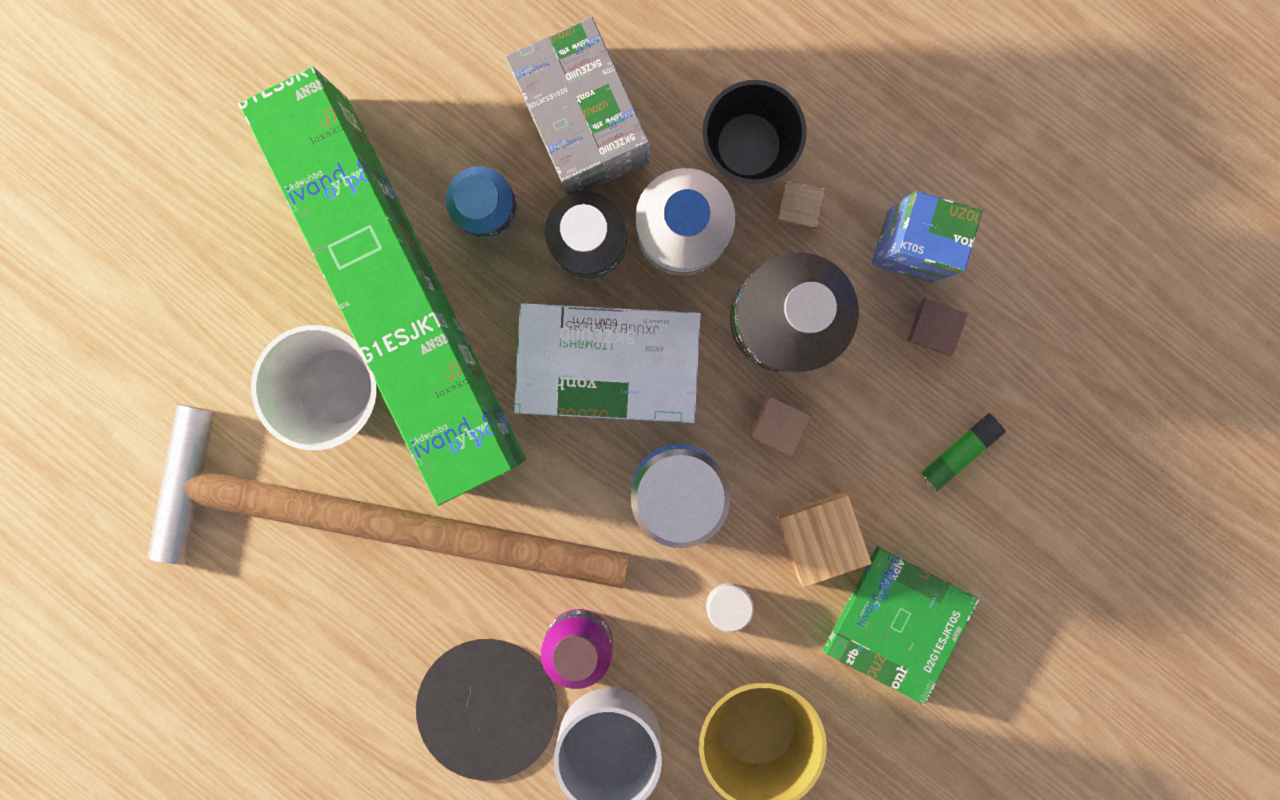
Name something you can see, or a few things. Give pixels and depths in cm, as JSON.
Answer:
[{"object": "bottle", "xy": [586, 234], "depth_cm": 160.8}]

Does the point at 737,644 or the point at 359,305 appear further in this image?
the point at 737,644

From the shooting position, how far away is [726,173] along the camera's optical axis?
1.66 m

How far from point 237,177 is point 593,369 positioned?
29.7 cm

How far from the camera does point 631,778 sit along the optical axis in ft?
5.78

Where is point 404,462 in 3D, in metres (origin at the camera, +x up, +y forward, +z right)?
(-0.044, 1.762, -0.167)

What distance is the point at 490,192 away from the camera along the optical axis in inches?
65.63

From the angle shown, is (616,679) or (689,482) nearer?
(689,482)

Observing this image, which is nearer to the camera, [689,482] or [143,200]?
[689,482]

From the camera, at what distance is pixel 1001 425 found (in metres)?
1.74

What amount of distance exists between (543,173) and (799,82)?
0.19 metres

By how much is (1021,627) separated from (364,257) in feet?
1.79

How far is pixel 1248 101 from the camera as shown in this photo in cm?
175.8

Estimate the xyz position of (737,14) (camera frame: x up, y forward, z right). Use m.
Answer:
(0.273, 1.758, 0.069)

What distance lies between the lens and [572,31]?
1.60 m

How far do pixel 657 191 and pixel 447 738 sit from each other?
42.9cm

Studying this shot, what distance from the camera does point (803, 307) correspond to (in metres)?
1.46

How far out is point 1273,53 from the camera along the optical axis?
1757 mm
